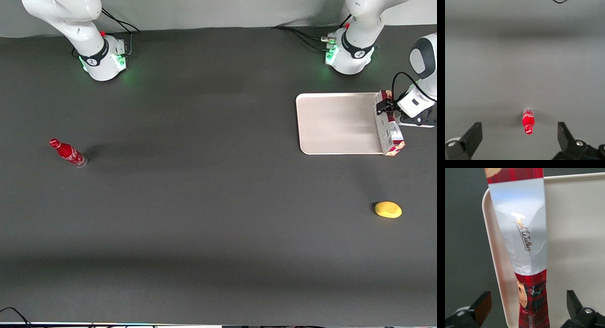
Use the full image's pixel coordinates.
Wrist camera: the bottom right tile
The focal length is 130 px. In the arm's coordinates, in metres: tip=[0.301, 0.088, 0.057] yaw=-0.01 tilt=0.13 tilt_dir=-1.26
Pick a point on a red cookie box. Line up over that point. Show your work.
Red cookie box: at (520, 238)
Where the gripper would land: (527, 291)
Offset right in the picture ≈ -0.002 m
Offset up in the picture ≈ 0.076 m
Picture right, in the arm's axes = (cos(yaw), sin(yaw)) = (cos(-0.01), sin(-0.01)) = (1.000, -0.010)
Picture up, in the arm's axes = (-sin(yaw), cos(yaw)) = (0.010, 1.000)
Move = offset right × picture right + offset up × picture up = -0.002 × (1.000, -0.010) + 0.076 × (0.010, 1.000) = (-0.001, 0.076) m
New position = tip + move = (0.301, 0.088) + (-0.001, 0.076) = (0.300, 0.164) m
Length of the move = √((-0.001)² + 0.076²) = 0.076 m
Lined up before the move (within 0.02 m)? 0.076 ≥ 0.02, so no
